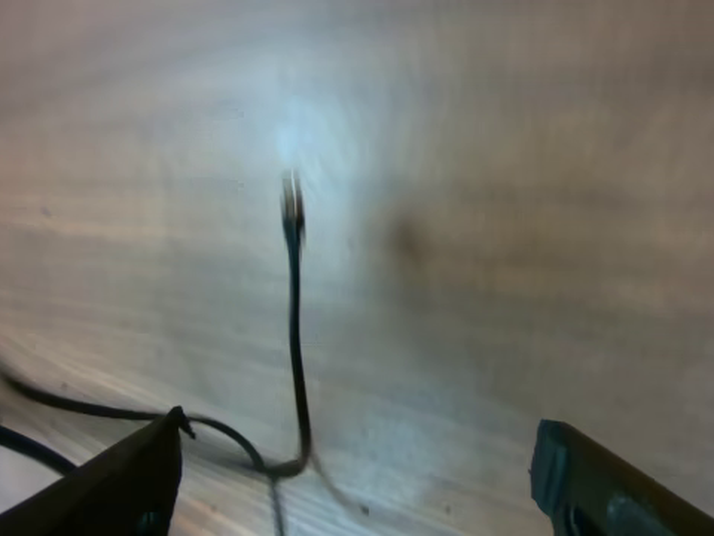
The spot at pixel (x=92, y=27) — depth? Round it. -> It's 18 inches away.
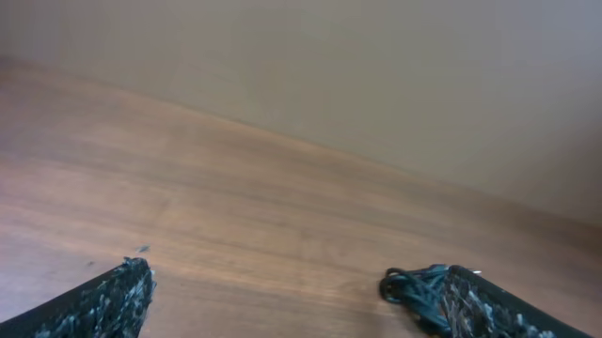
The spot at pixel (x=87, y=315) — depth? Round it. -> It's 3 inches away.
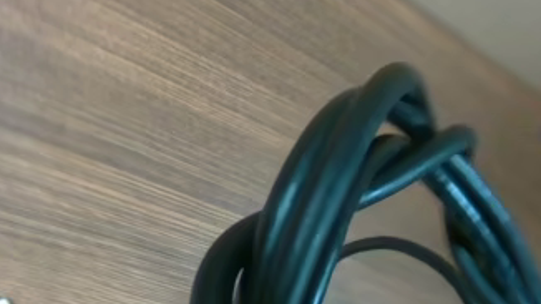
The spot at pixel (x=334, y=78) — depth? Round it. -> It's 16 inches away.
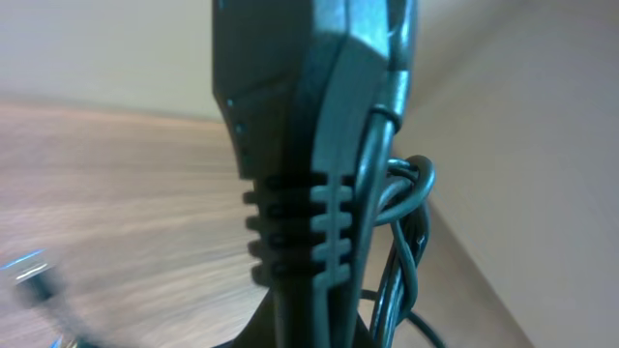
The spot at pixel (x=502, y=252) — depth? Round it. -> It's 29 inches away.
